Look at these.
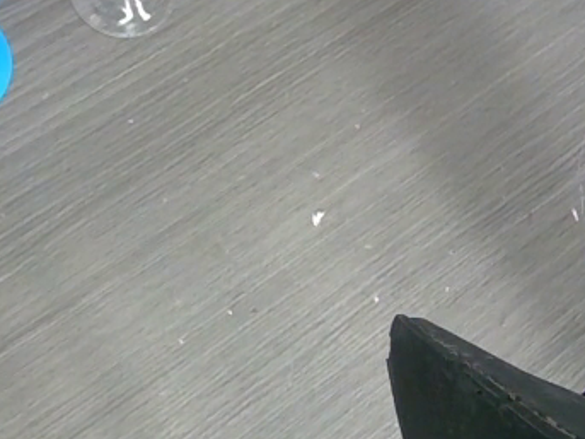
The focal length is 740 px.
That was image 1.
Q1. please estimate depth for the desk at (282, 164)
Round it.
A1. roughly 47 cm

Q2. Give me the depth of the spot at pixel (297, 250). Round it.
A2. roughly 47 cm

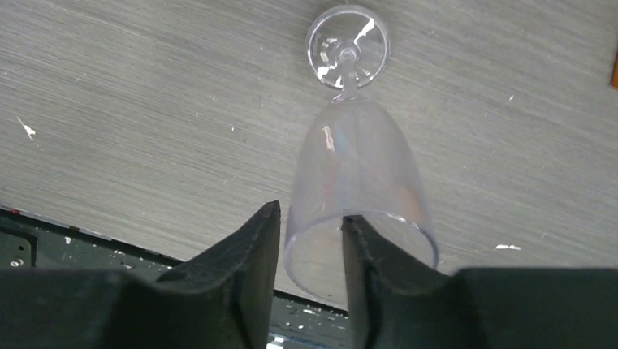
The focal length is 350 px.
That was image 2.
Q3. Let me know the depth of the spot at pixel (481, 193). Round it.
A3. roughly 34 cm

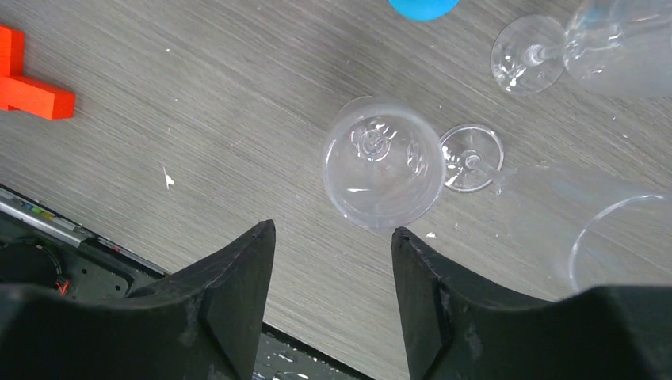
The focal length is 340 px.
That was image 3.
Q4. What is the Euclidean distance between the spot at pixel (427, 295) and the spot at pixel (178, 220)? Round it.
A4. roughly 34 cm

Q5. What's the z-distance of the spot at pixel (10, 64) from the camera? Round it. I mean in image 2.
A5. roughly 31 cm

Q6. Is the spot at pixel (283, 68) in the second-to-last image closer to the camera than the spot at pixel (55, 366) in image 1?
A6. yes

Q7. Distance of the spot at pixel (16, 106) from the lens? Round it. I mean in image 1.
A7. roughly 43 cm

